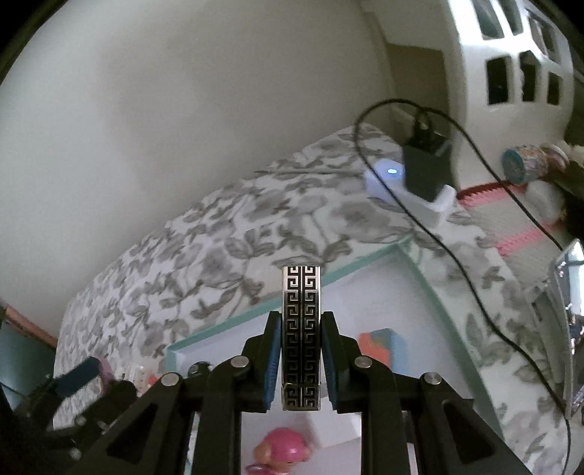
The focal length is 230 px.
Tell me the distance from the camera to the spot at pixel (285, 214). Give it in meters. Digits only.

0.335

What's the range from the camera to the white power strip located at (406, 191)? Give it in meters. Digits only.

0.241

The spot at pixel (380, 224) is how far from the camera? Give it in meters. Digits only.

0.262

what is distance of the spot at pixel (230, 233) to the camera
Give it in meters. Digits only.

0.360

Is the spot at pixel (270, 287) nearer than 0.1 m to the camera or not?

no

